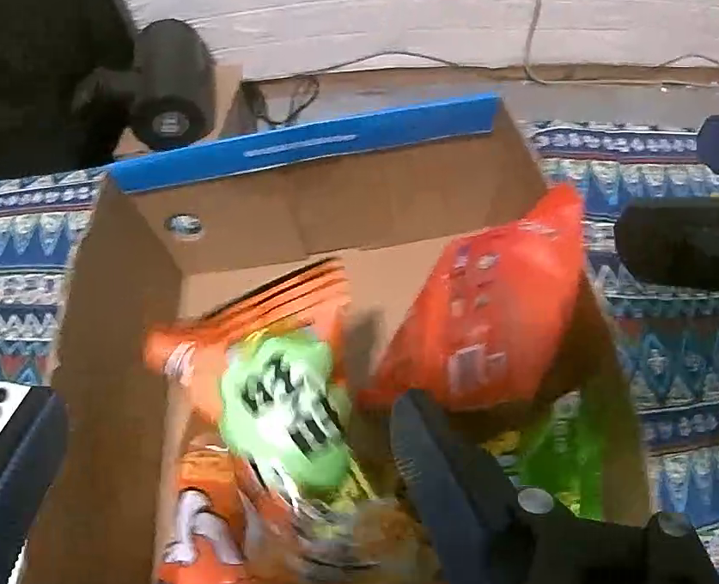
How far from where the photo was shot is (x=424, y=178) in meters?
0.298

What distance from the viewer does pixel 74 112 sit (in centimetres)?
63.4

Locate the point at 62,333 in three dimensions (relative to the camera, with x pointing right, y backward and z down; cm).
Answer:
(-13.0, -20.7, 2.0)

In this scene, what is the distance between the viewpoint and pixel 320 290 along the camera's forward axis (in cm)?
21.8

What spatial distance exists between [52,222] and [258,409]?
285mm

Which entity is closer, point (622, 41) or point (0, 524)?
point (0, 524)

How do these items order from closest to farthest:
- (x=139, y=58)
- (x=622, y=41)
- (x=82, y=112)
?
(x=82, y=112)
(x=139, y=58)
(x=622, y=41)

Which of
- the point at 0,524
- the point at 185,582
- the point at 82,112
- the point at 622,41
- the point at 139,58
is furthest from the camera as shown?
the point at 622,41

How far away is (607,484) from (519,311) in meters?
0.080

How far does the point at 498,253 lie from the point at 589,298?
4.4cm

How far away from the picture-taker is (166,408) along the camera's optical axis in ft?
0.983

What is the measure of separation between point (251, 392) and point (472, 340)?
0.081 meters

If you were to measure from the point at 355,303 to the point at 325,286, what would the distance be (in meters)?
0.112

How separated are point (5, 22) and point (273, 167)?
18.51 inches

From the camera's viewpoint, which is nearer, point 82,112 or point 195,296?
point 195,296

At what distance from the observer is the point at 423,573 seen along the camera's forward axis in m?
0.183

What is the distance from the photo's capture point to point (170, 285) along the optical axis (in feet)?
1.083

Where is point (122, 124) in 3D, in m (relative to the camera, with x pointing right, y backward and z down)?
(-0.366, -0.741, -0.265)

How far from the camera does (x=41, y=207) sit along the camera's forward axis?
14.34 inches

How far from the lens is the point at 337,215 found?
318 millimetres

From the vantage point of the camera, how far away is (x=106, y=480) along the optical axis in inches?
8.60

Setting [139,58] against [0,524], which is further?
[139,58]

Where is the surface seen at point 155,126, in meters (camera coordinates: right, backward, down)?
(-0.296, -0.713, -0.247)
